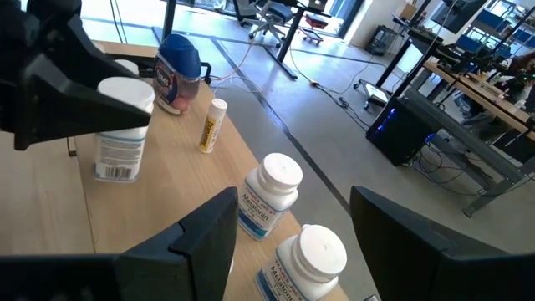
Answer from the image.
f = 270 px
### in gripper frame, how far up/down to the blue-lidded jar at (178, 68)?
Up by 1.3in.

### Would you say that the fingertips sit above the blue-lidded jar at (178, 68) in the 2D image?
No.

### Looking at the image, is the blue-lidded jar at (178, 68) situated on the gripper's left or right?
Left.

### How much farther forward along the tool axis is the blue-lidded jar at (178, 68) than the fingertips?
9.6in.

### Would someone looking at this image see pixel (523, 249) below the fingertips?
Yes.

